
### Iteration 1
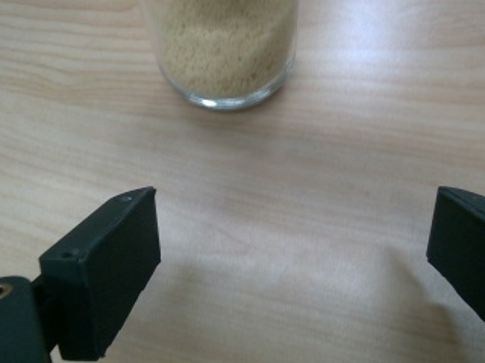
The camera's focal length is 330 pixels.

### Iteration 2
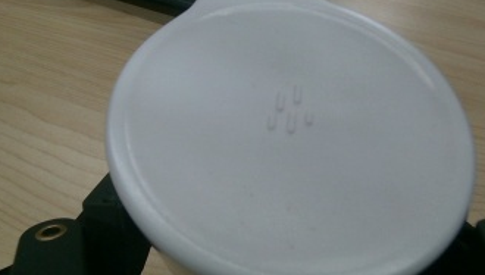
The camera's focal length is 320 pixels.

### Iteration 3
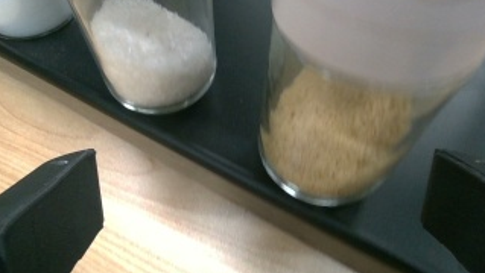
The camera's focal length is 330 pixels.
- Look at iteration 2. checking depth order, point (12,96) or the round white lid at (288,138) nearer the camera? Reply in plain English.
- Comparing point (12,96) and the round white lid at (288,138), the smaller distance from the camera belongs to the round white lid at (288,138).
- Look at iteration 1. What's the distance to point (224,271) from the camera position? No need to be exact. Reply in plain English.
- Judging by eye, point (224,271) is 110 mm from the camera.
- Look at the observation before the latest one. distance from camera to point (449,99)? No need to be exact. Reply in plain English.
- Judging by eye, point (449,99) is 77 mm from the camera.
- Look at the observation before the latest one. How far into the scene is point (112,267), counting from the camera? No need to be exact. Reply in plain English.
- The distance between the lens and point (112,267) is 71 mm.
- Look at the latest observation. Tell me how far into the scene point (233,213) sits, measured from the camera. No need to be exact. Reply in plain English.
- The camera sees point (233,213) at a depth of 158 mm.
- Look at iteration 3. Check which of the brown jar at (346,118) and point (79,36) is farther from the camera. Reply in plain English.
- For the brown jar at (346,118) versus point (79,36), the deeper object is point (79,36).
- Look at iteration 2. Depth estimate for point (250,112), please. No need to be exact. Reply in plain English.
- The estimated depth of point (250,112) from the camera is 73 mm.
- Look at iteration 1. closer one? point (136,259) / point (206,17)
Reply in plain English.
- Checking point (136,259) against point (206,17), the one with less depth is point (136,259).
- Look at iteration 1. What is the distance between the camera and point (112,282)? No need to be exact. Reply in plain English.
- The photo places point (112,282) at a depth of 70 mm.
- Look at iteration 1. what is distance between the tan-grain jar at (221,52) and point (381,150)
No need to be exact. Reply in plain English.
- The distance from the tan-grain jar at (221,52) to point (381,150) is 73 mm.
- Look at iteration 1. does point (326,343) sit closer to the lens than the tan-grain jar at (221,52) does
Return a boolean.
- True
